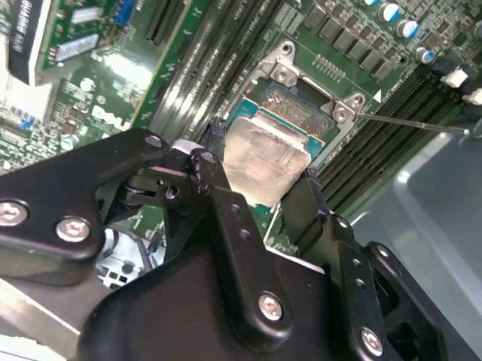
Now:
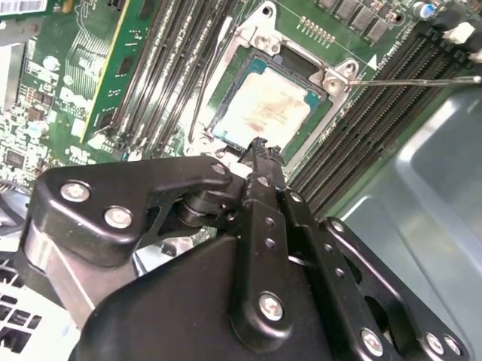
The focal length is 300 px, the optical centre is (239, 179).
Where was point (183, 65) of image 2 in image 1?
[208, 92]
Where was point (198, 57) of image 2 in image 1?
[222, 85]
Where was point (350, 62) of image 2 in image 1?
[358, 95]
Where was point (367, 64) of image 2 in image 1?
[373, 97]
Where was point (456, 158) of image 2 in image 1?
[447, 185]
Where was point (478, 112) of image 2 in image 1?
[469, 146]
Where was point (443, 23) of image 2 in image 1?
[441, 70]
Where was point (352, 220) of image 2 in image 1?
hidden
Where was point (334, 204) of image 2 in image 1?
hidden
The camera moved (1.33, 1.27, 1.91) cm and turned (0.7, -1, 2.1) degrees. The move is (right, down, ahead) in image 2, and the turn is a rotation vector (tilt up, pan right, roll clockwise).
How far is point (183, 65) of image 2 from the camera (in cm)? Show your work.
Match in image 1: (208, 92)
Lens distortion: small
Without the rotation = (208, 92) rotated by (-0.7, 1, -2.1) degrees = (210, 97)
Disparity in y = 97 - 65 = 32 px
Pixels from centre = 97 - 179 = -82 px
Depth = (focal length × move down - pixels from centre × move ahead) / disparity = (300 × 1.27 - (-82) × 1.91) / 32 = (381 - (-156.62)) / 32 = 537.62 / 32 = 16.8 cm
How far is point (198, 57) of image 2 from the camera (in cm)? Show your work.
Match in image 1: (222, 85)
Lens distortion: small
Without the rotation = (222, 85) rotated by (-0.7, 1, -2.1) degrees = (224, 90)
Disparity in y = 90 - 57 = 33 px
Pixels from centre = 90 - 179 = -89 px
Depth = (focal length × move down - pixels from centre × move ahead) / disparity = (300 × 1.27 - (-89) × 1.91) / 33 = (381 - (-169.99)) / 33 = 550.99 / 33 = 16.7 cm
